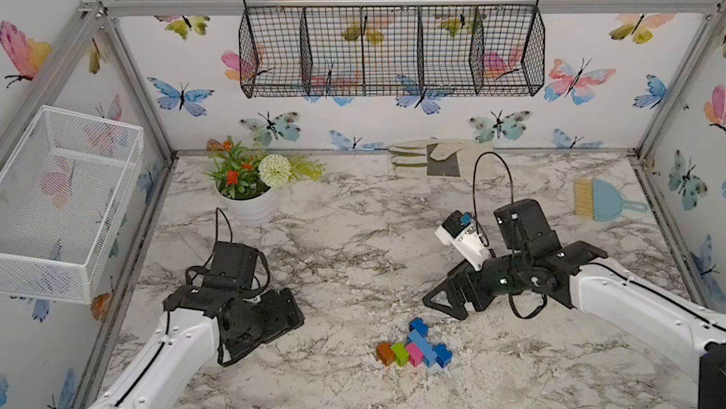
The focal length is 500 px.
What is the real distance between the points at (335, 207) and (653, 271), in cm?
68.0
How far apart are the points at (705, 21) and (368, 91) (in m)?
0.675
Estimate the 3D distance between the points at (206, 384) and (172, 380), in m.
0.410
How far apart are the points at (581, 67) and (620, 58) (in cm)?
7.8
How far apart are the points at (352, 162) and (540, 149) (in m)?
0.475
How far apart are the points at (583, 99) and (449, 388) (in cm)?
72.1
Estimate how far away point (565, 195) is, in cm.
115.4
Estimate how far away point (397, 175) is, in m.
1.192
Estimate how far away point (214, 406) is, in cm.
85.7
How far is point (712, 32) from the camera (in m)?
0.993
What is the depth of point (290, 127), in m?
1.224
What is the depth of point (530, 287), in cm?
66.8
